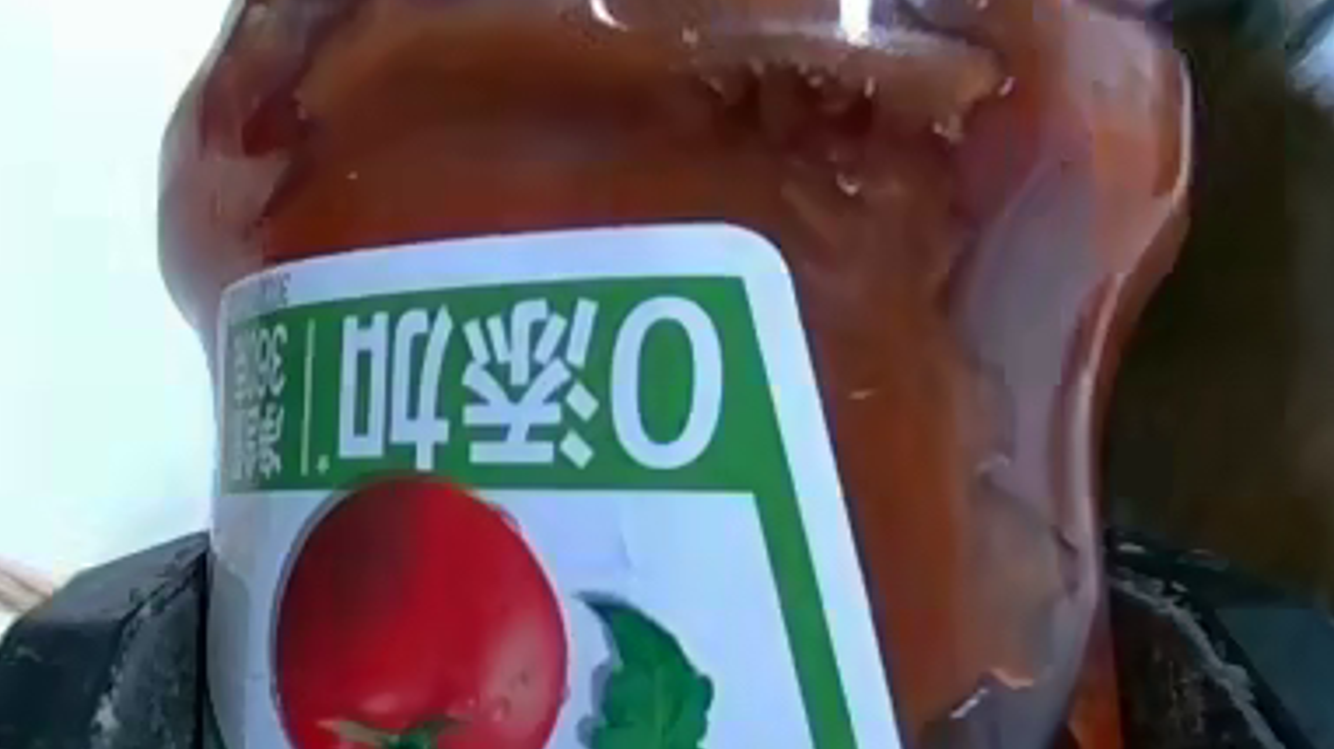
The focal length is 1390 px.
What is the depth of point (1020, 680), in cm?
6.7
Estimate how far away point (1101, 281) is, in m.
0.072
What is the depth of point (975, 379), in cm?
6.7
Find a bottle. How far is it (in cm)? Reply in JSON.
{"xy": [667, 204], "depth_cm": 6.6}
